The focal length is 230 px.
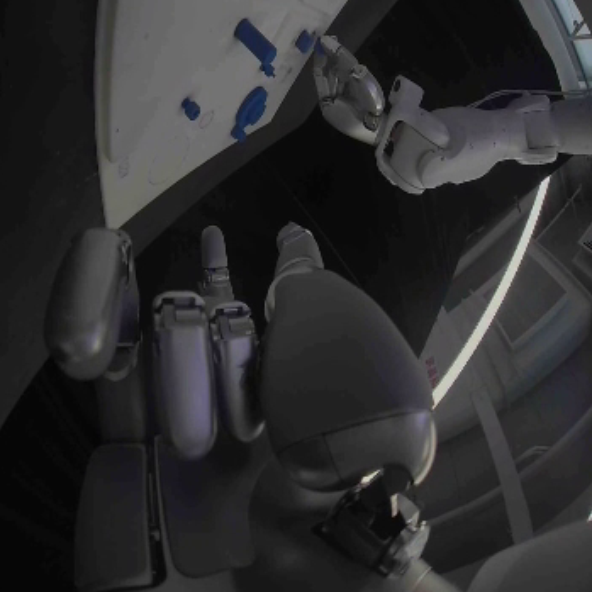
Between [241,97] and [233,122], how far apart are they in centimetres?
4.1

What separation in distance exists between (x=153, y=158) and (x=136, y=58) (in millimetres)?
106

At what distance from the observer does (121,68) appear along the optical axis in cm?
8.1

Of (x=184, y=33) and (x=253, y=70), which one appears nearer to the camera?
(x=184, y=33)

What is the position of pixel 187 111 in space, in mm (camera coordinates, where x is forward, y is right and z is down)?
(150, -87, -122)

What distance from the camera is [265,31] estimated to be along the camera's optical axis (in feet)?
0.53

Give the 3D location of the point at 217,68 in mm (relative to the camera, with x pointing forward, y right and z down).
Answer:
(156, -66, -163)

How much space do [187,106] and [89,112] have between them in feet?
0.26

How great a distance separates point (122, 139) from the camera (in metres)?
0.12

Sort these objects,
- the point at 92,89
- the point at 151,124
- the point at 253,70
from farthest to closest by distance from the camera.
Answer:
the point at 253,70 → the point at 151,124 → the point at 92,89

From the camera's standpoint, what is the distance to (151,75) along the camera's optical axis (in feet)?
0.34

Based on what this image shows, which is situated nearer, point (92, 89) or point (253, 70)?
point (92, 89)

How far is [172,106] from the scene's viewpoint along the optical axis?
0.476 feet

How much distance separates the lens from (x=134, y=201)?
0.652 feet

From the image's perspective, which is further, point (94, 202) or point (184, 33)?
point (94, 202)

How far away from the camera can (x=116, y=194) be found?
0.541ft

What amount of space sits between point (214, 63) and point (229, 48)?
1.8 cm

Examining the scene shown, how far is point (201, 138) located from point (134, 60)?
5.94 inches

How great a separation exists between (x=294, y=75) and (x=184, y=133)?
22.8 cm

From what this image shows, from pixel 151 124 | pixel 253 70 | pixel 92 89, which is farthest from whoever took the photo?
pixel 253 70

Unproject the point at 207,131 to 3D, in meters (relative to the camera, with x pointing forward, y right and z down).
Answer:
(0.231, -0.103, -0.157)

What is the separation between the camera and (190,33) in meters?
0.10

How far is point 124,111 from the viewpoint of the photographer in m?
0.10
